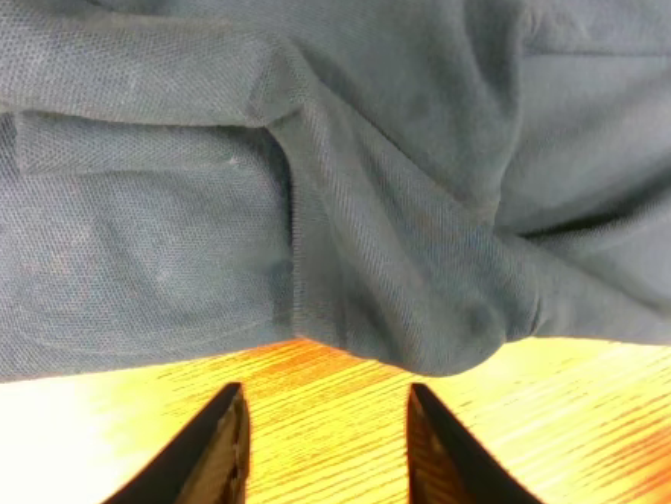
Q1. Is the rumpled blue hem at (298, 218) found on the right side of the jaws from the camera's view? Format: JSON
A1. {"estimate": false}

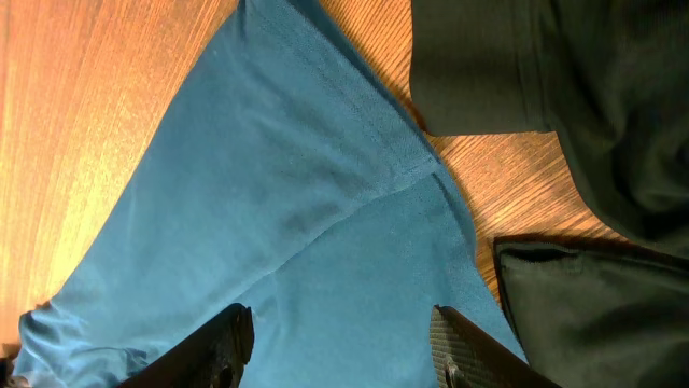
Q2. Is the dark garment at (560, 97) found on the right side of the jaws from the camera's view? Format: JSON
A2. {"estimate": true}

